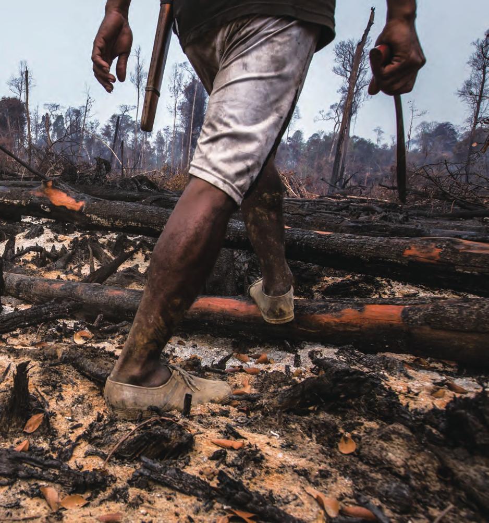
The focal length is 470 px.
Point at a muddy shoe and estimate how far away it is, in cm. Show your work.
Pixel: (163, 394)
Edges: (106, 401), (229, 387)
Span in pixels = sqrt((229 - 106)^2 + (401 - 387)^2) = 124 px
Real span ≈ 25.0 cm
Distance = focal length * real span / span in pixels = 470 * 25.0 / 124 = 94.8 cm
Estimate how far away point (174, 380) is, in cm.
96.8
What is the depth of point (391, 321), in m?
1.186
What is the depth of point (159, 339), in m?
0.906
